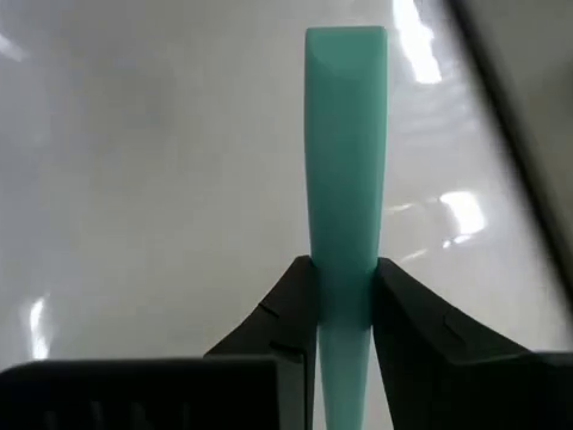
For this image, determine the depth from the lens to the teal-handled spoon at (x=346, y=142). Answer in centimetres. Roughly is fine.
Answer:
8 centimetres
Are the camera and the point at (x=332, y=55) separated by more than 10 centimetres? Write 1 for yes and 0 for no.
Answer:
0
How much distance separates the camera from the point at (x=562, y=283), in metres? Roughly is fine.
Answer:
0.36 metres
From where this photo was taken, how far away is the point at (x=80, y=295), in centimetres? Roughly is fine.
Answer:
22 centimetres
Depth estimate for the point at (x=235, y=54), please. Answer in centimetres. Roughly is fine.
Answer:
30 centimetres
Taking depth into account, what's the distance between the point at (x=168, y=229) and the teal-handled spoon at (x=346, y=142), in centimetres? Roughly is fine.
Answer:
19 centimetres
